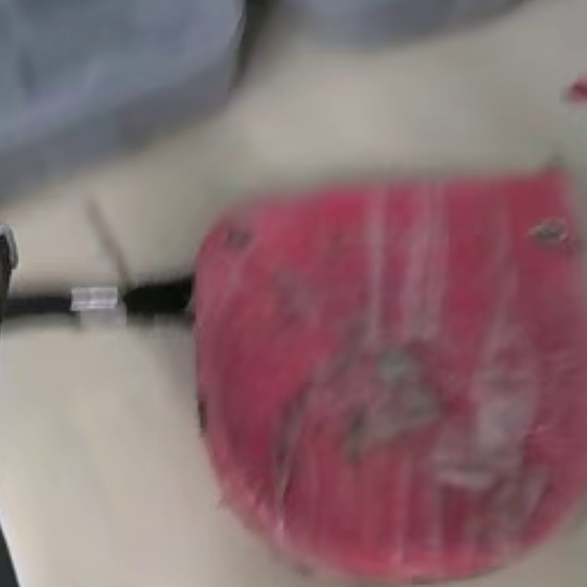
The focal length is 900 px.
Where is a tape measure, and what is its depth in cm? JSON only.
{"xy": [401, 362], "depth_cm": 13.2}
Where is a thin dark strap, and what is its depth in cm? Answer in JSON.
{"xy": [102, 302], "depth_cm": 15.1}
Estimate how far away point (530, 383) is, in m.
0.129
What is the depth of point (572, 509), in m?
0.124
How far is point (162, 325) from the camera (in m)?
0.148
